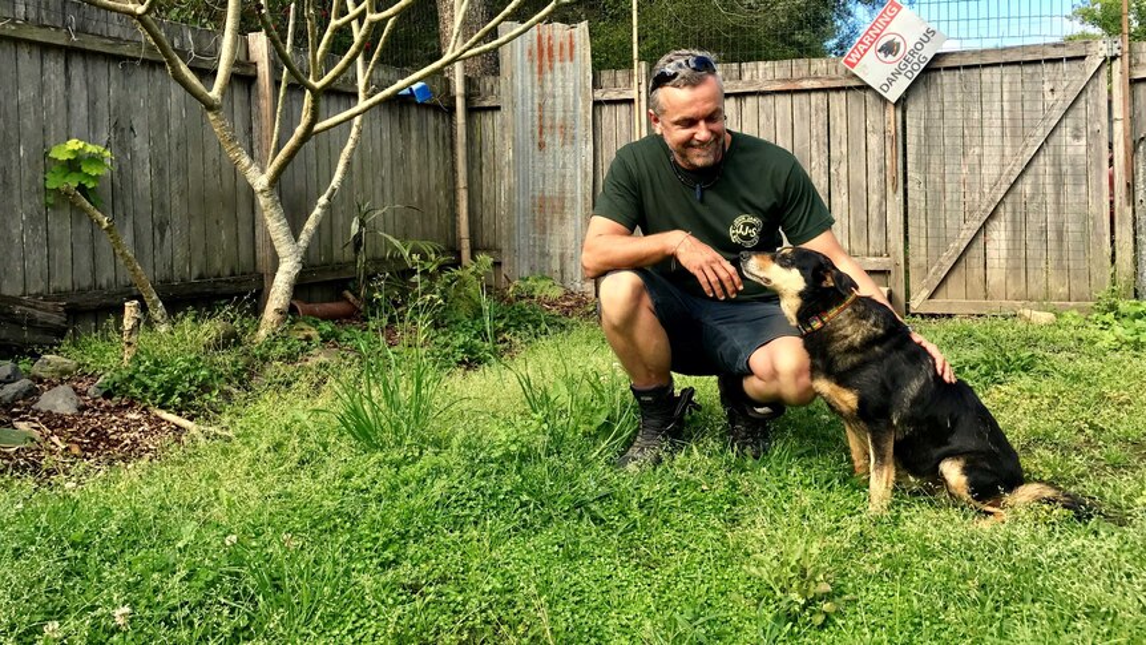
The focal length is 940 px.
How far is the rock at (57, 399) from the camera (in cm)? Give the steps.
Opposite edges: (37, 399), (82, 404)
Physical size ≈ 22.7 cm
Size in pixels = √((82 − 37)² + (404 − 399)²) = 45 px
Distance from the camera = focal length × physical size / size in pixels = 940 × 22.7 / 45 = 474.2 cm
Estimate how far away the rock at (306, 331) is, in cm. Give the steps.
Opposite edges: (288, 331), (319, 335)
Physical size ≈ 21.8 cm
Size in pixels = √((319 − 288)² + (335 − 331)²) = 31 px
Distance from the camera = focal length × physical size / size in pixels = 940 × 21.8 / 31 = 661.0 cm
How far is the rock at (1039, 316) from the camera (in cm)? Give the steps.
Opposite edges: (1017, 313), (1056, 320)
Physical size ≈ 33.1 cm
Size in pixels = √((1056 − 1017)² + (320 − 313)²) = 40 px
Distance from the camera = focal length × physical size / size in pixels = 940 × 33.1 / 40 = 777.9 cm
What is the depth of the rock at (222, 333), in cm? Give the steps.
Opposite edges: (205, 340), (240, 340)
Physical size ≈ 21.8 cm
Size in pixels = 240 − 205 = 35 px
Distance from the camera = focal length × physical size / size in pixels = 940 × 21.8 / 35 = 585.5 cm
